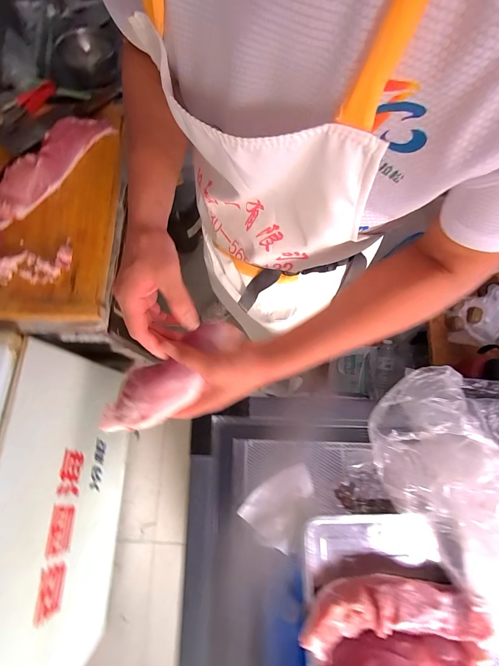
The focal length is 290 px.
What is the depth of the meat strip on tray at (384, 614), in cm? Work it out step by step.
Endpoints: (302, 629), (492, 629)
Real span ~ 30.8 cm
Apparent span = 492 - 302 = 190 px
Distance = focal length * real span / apparent span = 290 * 30.8 / 190 = 47.0 cm
